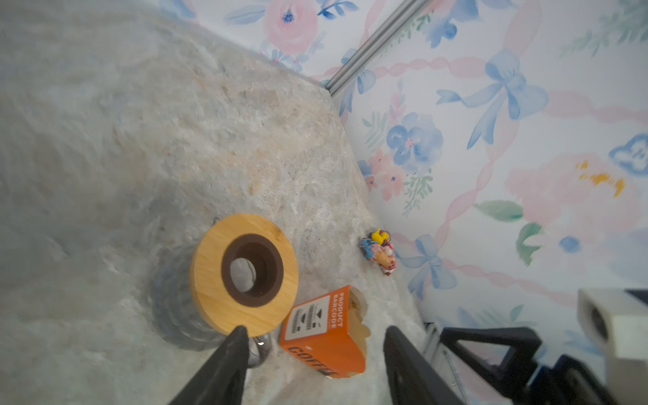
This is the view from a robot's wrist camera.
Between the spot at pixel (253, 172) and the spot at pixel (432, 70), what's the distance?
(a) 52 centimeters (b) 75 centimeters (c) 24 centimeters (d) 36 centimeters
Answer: (a) 52 centimeters
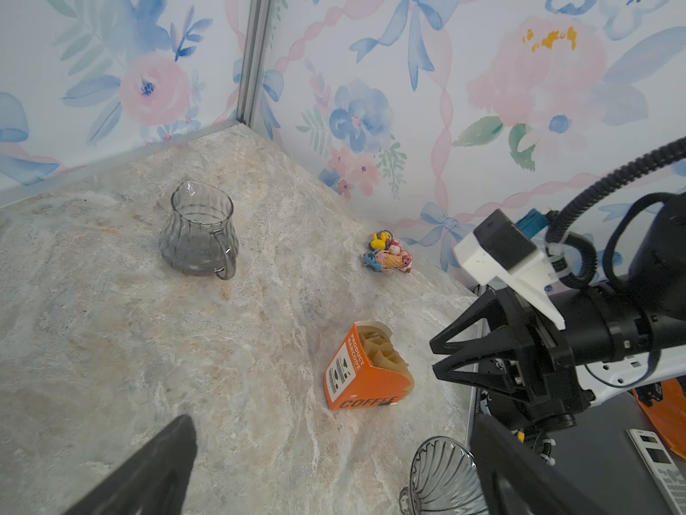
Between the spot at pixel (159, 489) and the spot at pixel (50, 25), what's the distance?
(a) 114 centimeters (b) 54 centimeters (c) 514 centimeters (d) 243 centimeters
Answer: (b) 54 centimeters
